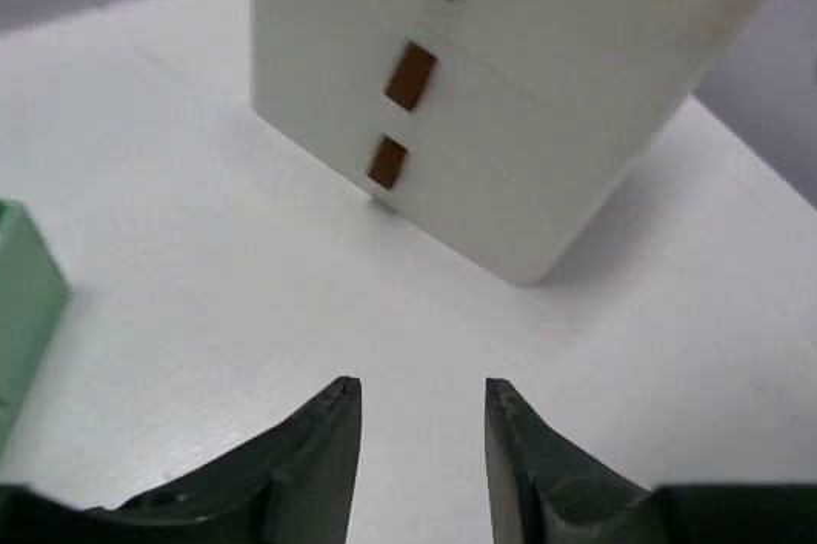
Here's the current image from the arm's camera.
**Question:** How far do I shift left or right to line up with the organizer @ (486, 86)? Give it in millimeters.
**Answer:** Right: 29 mm.

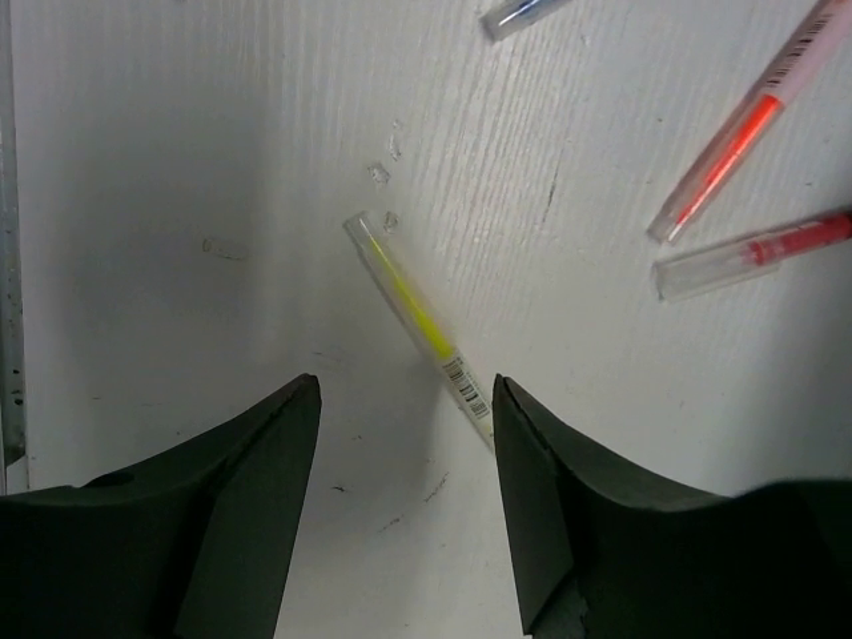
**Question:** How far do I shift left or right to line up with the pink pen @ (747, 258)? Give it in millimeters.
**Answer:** Right: 117 mm.

